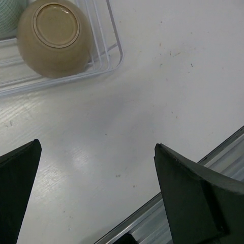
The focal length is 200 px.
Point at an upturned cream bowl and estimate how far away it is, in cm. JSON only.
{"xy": [55, 38], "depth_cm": 25.0}
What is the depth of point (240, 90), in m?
0.430
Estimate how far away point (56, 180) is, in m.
0.356
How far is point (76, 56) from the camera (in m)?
0.267
